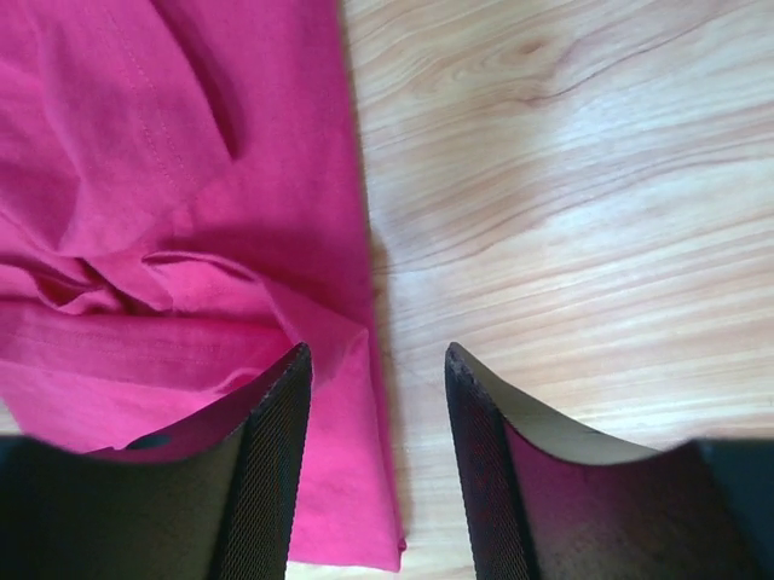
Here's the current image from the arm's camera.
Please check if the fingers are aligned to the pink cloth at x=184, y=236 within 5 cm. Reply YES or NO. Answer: NO
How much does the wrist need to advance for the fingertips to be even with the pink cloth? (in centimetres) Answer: 6.0 cm
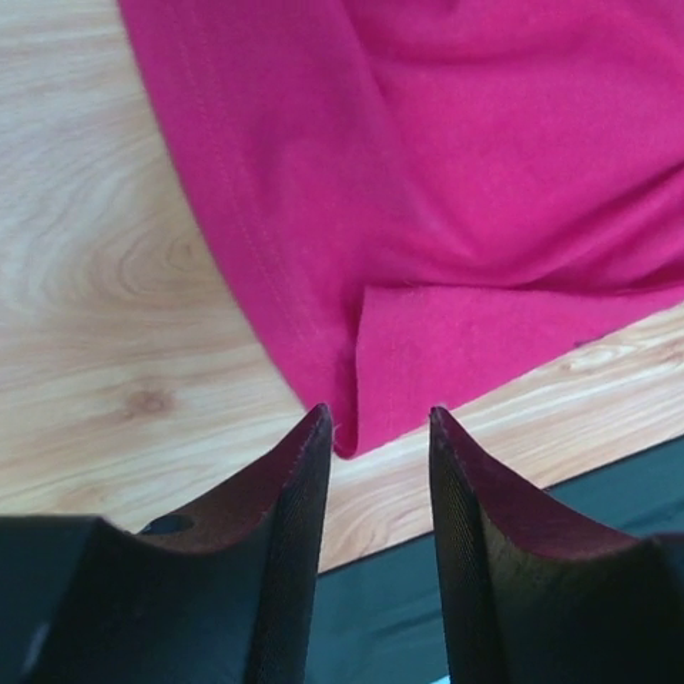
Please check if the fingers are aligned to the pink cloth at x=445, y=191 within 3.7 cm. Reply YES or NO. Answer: YES
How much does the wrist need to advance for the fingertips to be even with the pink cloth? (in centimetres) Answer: 9.5 cm
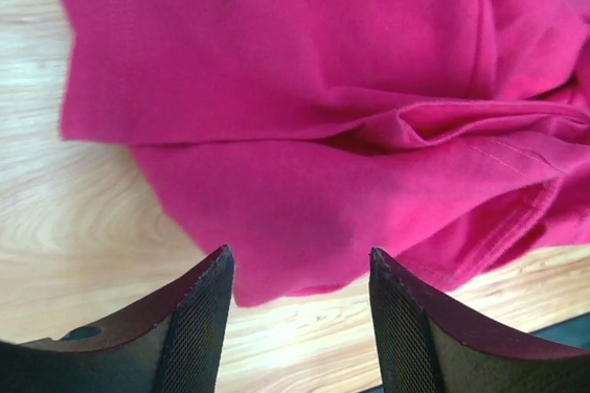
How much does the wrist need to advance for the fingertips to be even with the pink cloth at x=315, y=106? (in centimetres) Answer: 8.0 cm
